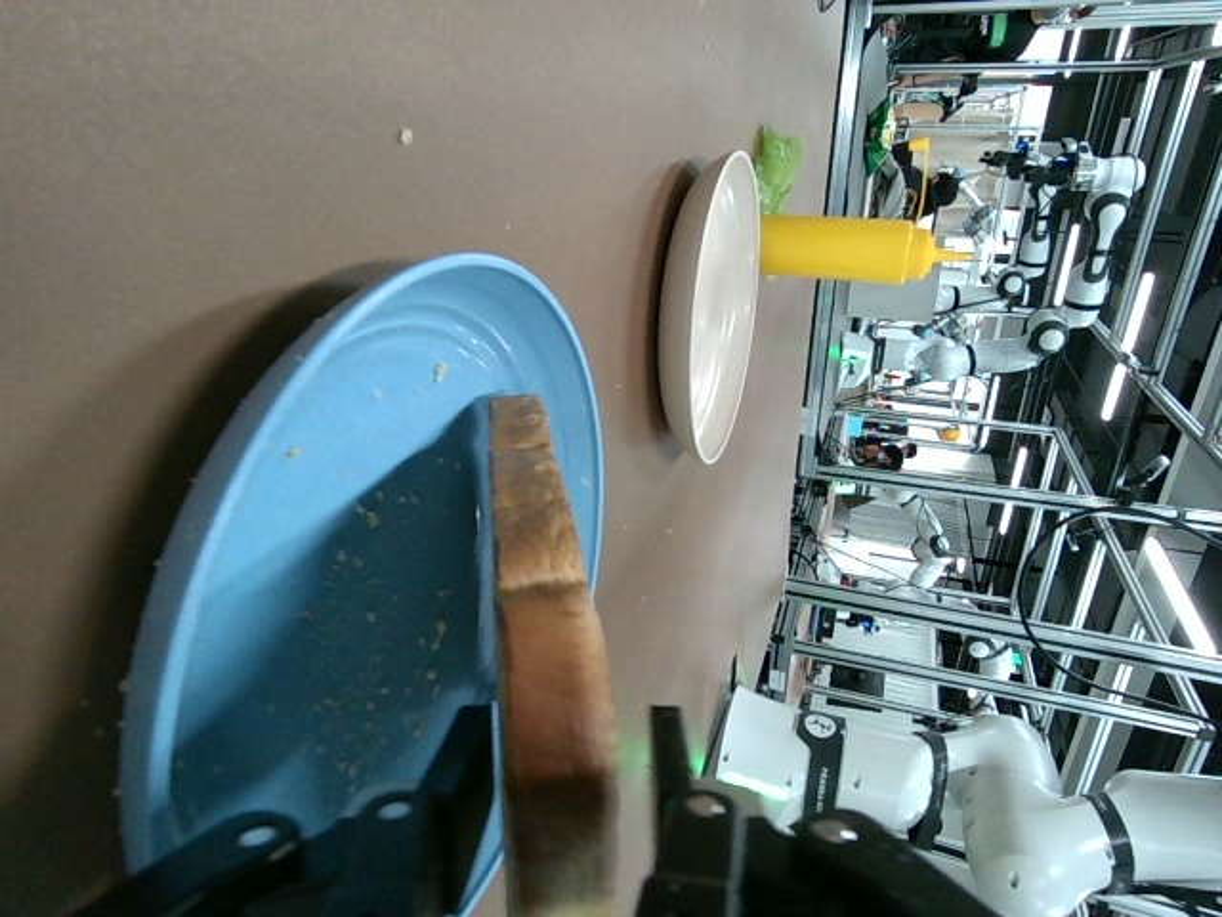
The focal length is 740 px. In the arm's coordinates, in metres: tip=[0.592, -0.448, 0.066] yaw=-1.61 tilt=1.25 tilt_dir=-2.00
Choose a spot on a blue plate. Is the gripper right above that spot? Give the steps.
Blue plate: at (316, 640)
Spot straight below the gripper: (325, 681)
Error right in the picture ≈ 0.000 m
Error up in the picture ≈ 0.013 m
Picture right, in the arm's axes = (cos(yaw), sin(yaw)) = (cos(-1.61), sin(-1.61)) = (-0.039, -0.999)
Picture up, in the arm's axes = (-sin(yaw), cos(yaw)) = (0.999, -0.039)
Move = error right × picture right + error up × picture up = 0.000 × (-0.039, -0.999) + 0.013 × (0.999, -0.039) = (0.013, -0.001) m
Goal = tip + move = (0.592, -0.448) + (0.013, -0.001) = (0.605, -0.449) m
Length of the move = √(0.013² + (-0.001)²) = 0.013 m
Lined up (within 0.02 m)? 0.013 < 0.02, so yes
